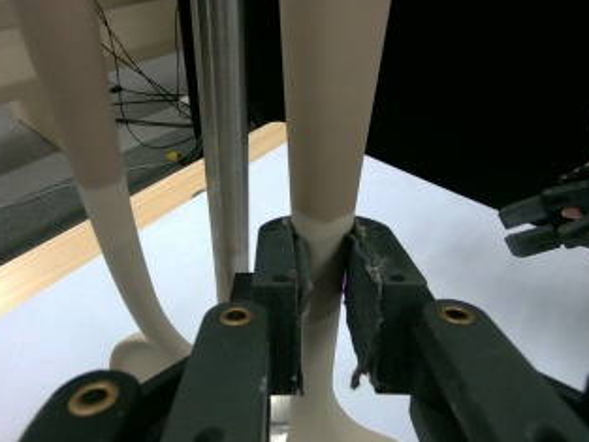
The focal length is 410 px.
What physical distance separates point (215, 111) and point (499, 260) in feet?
1.478

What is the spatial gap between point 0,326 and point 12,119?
1.998 meters

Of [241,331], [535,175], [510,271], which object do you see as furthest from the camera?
[535,175]

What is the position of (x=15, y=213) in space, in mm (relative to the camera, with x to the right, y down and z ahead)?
(-1013, -27, 1459)

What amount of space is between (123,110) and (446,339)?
225.1 centimetres

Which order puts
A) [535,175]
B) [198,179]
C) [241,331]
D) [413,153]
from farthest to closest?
[413,153] > [535,175] > [198,179] > [241,331]

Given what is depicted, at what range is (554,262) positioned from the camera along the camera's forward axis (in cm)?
49.9

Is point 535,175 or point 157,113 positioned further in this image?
point 157,113

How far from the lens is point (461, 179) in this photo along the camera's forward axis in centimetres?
118.6

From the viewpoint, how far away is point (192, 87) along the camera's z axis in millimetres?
1475

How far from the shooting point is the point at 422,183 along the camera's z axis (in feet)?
2.007

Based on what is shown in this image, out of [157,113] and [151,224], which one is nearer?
[151,224]

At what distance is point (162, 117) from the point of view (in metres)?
2.018

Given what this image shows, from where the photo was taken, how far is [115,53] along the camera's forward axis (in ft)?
5.293

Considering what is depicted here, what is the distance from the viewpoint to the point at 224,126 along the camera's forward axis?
6.29 inches

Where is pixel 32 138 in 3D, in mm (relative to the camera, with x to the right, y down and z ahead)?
(-1199, -380, 1841)

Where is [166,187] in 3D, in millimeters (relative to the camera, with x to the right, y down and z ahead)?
(-185, -49, 587)

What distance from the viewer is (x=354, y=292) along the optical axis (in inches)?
3.77

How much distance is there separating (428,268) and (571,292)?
0.160m

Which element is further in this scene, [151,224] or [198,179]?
[198,179]

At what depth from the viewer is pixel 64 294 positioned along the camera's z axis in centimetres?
42.0

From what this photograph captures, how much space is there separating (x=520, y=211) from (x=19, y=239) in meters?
1.495

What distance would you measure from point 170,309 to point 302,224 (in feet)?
1.163
